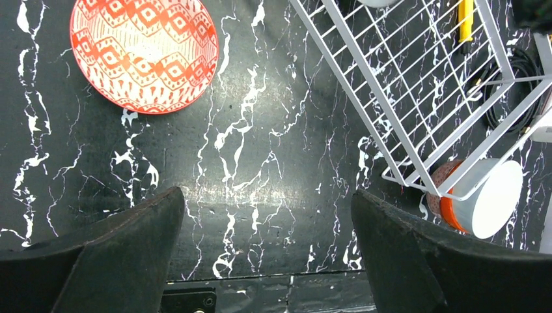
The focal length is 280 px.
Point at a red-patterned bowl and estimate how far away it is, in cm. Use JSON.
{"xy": [145, 53], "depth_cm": 28.0}
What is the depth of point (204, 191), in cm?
35.5
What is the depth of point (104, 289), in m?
0.079
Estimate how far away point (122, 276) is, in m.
0.087
